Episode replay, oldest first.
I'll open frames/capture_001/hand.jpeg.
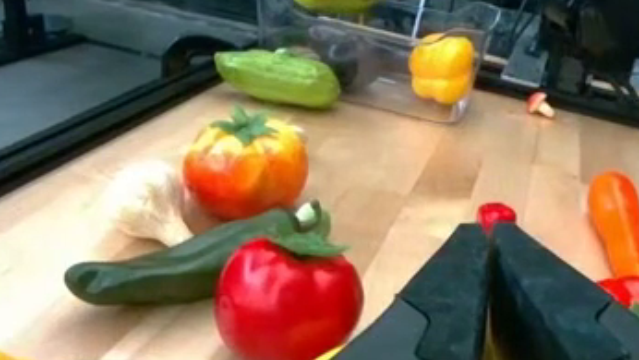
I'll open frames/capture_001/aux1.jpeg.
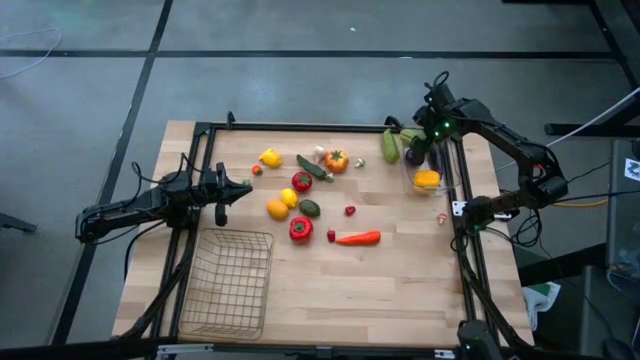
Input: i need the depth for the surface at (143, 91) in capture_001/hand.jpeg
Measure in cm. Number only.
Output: 57.9
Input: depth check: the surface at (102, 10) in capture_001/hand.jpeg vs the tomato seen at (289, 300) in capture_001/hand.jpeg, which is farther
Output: surface at (102, 10) in capture_001/hand.jpeg
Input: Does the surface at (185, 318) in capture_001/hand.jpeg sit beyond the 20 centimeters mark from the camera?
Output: Yes.
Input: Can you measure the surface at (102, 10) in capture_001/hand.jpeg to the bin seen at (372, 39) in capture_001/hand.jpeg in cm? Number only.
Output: 351.8
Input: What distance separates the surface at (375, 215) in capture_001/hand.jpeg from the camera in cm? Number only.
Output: 45.7
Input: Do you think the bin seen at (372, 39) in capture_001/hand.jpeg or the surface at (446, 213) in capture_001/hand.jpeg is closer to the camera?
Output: surface at (446, 213) in capture_001/hand.jpeg
